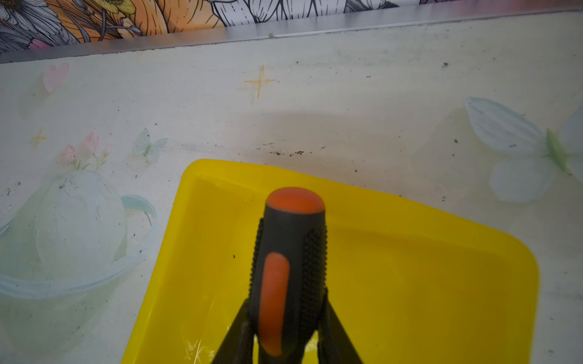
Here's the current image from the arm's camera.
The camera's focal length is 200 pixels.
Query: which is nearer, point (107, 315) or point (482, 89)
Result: Point (482, 89).
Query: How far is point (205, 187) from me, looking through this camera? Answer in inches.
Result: 6.2 inches.
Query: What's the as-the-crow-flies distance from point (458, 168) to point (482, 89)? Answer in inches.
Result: 2.7 inches.
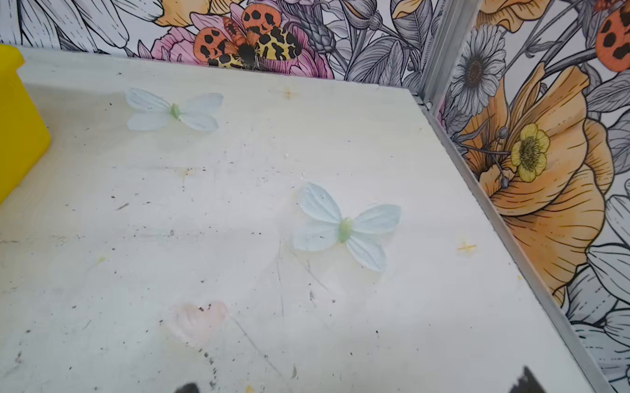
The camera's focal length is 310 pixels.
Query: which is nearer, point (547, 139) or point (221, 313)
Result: Point (221, 313).
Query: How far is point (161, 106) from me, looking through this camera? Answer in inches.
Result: 14.9 inches.
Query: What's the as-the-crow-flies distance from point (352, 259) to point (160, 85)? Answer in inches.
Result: 12.2 inches.
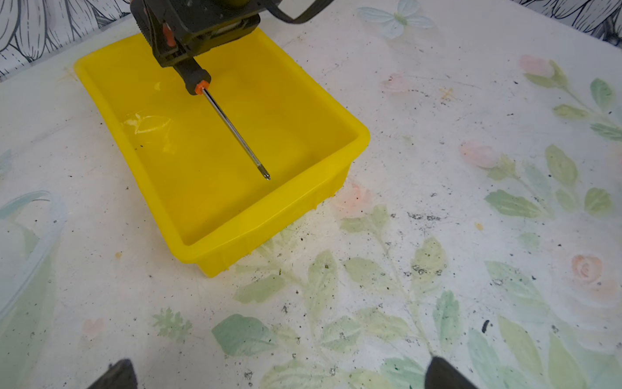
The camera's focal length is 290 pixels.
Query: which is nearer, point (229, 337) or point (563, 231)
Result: Point (229, 337).
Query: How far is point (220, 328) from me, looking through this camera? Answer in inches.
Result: 9.3 inches.
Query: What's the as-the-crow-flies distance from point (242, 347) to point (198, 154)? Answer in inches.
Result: 7.7 inches.
